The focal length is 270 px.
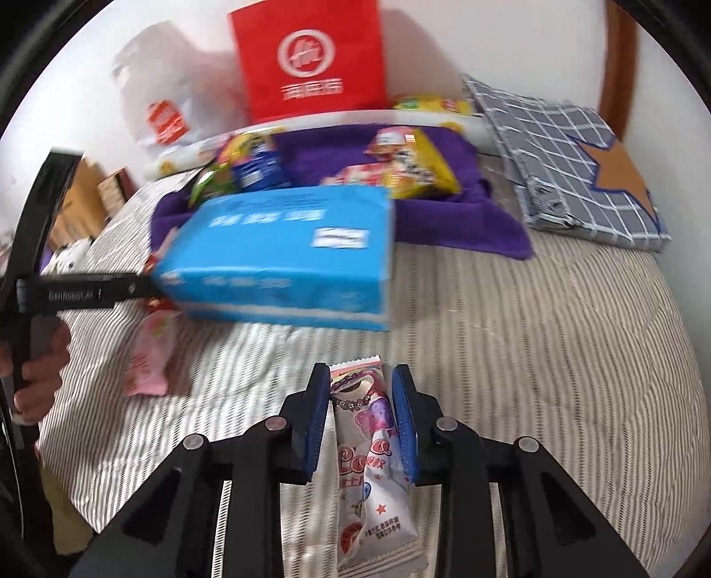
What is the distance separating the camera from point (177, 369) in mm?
161

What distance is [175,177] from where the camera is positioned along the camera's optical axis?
1.285ft

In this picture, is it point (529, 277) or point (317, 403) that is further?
point (529, 277)

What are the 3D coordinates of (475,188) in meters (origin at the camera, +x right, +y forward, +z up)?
(0.096, 0.200, 0.094)

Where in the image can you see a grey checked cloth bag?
(577, 169)

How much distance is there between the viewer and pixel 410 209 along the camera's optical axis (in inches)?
7.48

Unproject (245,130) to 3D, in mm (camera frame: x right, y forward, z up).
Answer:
(-181, 340, 268)

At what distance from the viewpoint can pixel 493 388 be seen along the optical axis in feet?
0.463

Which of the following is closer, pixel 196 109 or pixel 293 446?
pixel 293 446

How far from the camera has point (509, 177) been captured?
0.792ft

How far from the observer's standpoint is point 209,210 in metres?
0.172

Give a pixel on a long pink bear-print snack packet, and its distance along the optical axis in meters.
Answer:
(371,449), 0.091 meters

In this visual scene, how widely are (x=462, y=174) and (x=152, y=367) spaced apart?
0.963ft

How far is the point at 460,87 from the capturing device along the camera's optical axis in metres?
0.366

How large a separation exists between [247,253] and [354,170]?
0.143m

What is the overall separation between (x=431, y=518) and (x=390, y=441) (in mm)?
63

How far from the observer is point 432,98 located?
0.370 metres

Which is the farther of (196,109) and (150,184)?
(150,184)

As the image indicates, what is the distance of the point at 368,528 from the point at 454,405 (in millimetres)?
86
